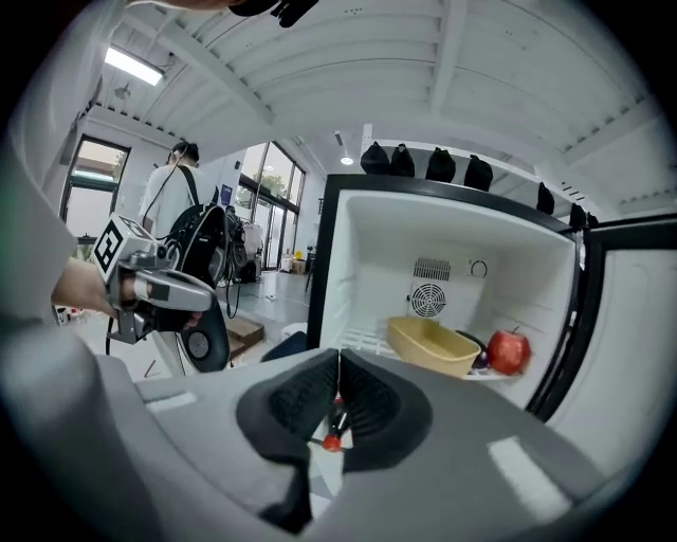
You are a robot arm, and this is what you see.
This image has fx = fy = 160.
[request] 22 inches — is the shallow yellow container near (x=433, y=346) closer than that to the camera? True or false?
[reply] true
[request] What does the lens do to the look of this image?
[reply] Strong fisheye distortion with dark corners.
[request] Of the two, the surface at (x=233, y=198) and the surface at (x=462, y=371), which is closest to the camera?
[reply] the surface at (x=462, y=371)
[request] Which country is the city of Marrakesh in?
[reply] Marrakesh is in Morocco.
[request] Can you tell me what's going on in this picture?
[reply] A gripper is in front of a small fridge holding a yellow container and a red apple-like item, with a person wearing a backpack in the bright room behind.
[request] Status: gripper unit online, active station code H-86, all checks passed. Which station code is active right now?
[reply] The active station code is H-86.
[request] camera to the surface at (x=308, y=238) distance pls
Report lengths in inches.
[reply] 244 inches
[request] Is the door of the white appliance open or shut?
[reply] It's open.
